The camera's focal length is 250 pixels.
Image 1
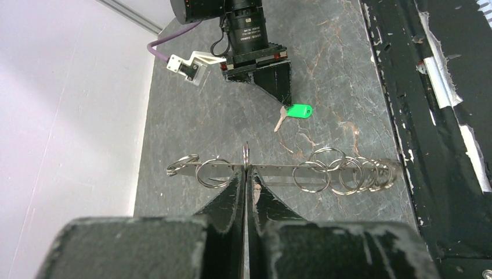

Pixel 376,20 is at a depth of thirty-seven centimetres.
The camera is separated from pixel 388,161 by thirty-one centimetres.
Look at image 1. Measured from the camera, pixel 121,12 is ninety centimetres away.
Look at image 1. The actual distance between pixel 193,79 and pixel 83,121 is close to fifty-four centimetres.
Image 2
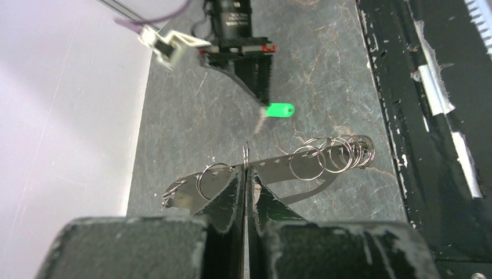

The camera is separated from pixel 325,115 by thirty-nine centimetres.
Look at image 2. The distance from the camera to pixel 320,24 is forty-four centimetres.
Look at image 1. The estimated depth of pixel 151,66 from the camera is ninety-five centimetres.
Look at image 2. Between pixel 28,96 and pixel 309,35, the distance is seventy-one centimetres.
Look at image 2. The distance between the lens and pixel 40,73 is sixty-seven centimetres.
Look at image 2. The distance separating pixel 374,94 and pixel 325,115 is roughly seven centimetres.
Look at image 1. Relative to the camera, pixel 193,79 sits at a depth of thirty-seven centimetres.
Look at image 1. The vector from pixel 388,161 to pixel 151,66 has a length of ninety centimetres.
